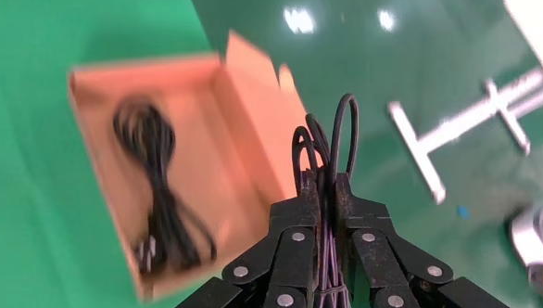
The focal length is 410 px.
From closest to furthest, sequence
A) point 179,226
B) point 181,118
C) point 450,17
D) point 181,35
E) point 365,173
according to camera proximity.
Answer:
point 179,226 < point 181,118 < point 181,35 < point 365,173 < point 450,17

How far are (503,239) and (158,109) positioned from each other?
199.1cm

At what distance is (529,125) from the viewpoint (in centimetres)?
227.5

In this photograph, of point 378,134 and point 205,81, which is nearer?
point 205,81

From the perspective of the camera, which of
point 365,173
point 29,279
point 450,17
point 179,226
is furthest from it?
point 450,17

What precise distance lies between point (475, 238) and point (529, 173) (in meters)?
0.718

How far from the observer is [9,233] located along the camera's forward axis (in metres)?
0.380

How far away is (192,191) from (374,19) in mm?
1949

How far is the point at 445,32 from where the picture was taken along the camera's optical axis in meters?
2.212

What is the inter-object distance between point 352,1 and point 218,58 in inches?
71.17

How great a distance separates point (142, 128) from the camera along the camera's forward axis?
18.87 inches

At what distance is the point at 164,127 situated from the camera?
48.4cm

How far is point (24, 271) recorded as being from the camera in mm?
371

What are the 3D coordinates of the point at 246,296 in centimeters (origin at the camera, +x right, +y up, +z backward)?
(-0.6, -3.5, -9.7)

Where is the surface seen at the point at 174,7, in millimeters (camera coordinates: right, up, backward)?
(-136, 206, -597)

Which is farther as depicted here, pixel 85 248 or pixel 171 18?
pixel 171 18

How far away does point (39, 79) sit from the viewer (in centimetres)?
46.0

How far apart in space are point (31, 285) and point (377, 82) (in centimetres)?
182.9

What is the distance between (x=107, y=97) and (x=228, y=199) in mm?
180

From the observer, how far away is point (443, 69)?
7.148 feet

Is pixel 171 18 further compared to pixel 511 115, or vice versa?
pixel 511 115

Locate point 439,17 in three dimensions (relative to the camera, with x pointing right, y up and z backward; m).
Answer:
(0.929, 0.753, -2.213)

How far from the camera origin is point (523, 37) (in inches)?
81.34
